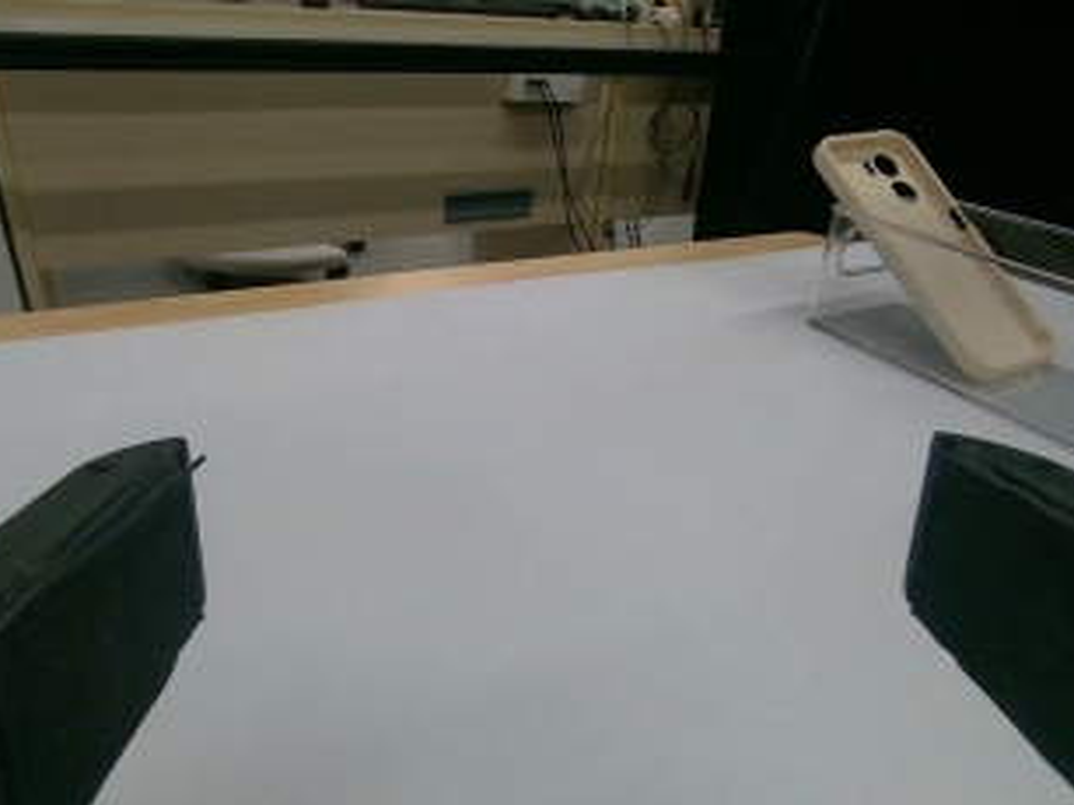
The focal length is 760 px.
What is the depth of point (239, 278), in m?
2.038
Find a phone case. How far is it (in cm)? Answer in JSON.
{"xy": [872, 166], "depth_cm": 46.4}
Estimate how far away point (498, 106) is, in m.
1.519
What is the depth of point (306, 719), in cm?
19.7
